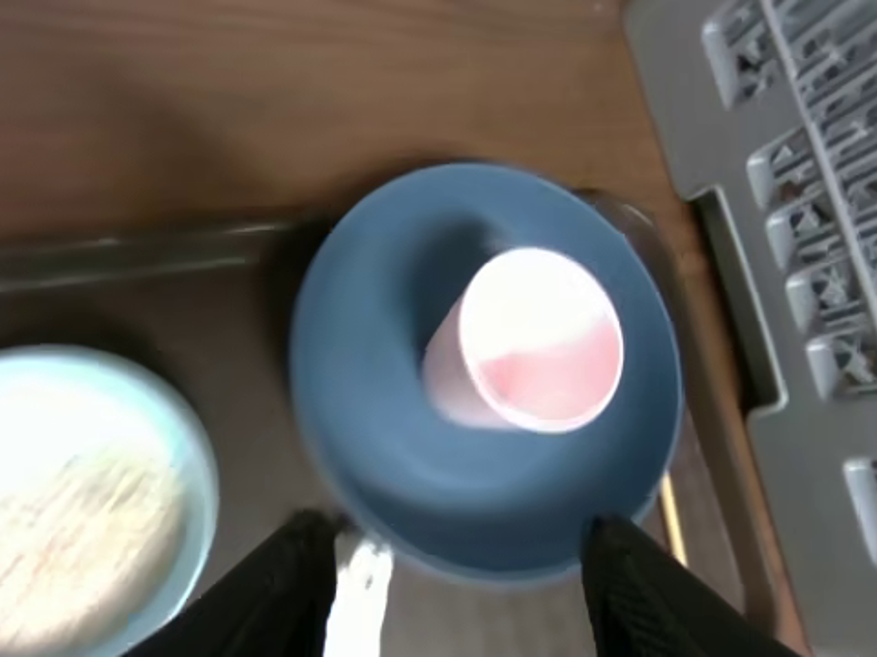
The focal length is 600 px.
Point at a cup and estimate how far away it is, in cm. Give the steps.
Pixel: (532, 347)
Endpoints: (518, 428), (529, 248)
Apparent size = √((529 - 518)² + (428 - 248)²) = 180 px
Physical size ≈ 7.6 cm
Distance from the camera = focal length · physical size / apparent size = 600 · 7.6 / 180 = 25.3 cm
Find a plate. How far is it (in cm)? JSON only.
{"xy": [377, 329], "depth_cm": 30.7}
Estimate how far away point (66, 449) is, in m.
0.241
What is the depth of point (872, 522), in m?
0.327
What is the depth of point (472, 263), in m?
0.339
